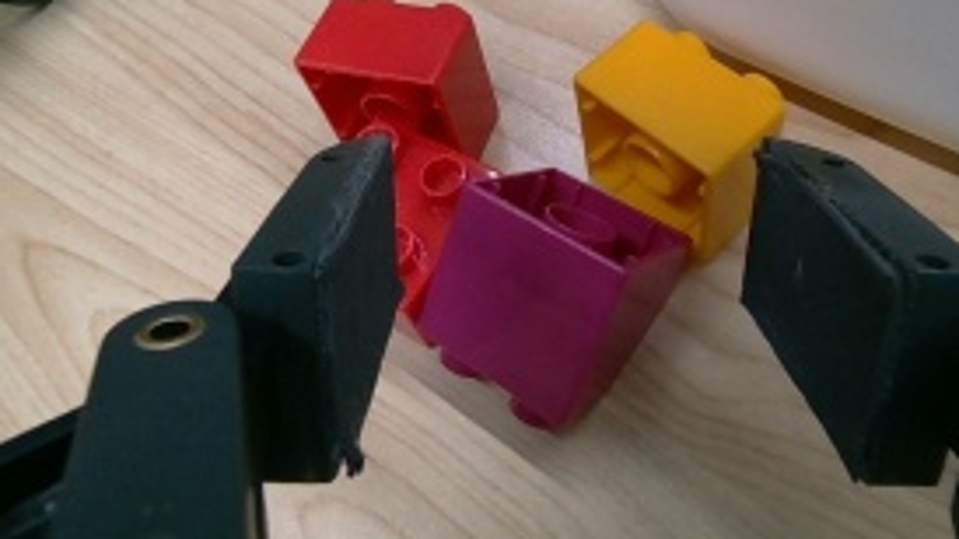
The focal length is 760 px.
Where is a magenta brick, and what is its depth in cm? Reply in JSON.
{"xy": [544, 292], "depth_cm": 11.9}
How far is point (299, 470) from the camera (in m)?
0.08
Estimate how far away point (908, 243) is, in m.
0.07
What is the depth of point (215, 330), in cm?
6.6
